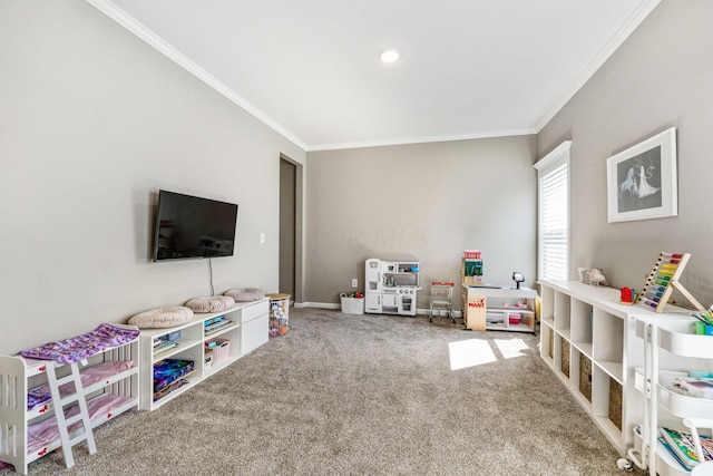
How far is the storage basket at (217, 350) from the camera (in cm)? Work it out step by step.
Endpoints: (216, 338), (216, 364)
Physical size ~ 22.3 cm
Size in pixels = 364 - 338 = 26 px
Focal length ~ 310 px
Distance = focal length * physical size / size in pixels = 310 * 22.3 / 26 = 265.9 cm
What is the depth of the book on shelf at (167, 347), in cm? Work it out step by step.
Endpoints: (152, 352), (178, 343)
Physical size ~ 18.5 cm
Size in pixels = sqrt((178 - 152)**2 + (352 - 343)**2) = 28 px
Distance = focal length * physical size / size in pixels = 310 * 18.5 / 28 = 204.8 cm
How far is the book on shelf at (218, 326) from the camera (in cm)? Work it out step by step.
Endpoints: (204, 329), (233, 324)
Physical size ~ 25.1 cm
Size in pixels = sqrt((233 - 204)**2 + (329 - 324)**2) = 29 px
Distance = focal length * physical size / size in pixels = 310 * 25.1 / 29 = 268.3 cm
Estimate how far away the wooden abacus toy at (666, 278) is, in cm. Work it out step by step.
Endpoints: (637, 301), (699, 302)
Physical size ~ 31.2 cm
Size in pixels = sqrt((699 - 637)**2 + (302 - 301)**2) = 62 px
Distance = focal length * physical size / size in pixels = 310 * 31.2 / 62 = 156.0 cm
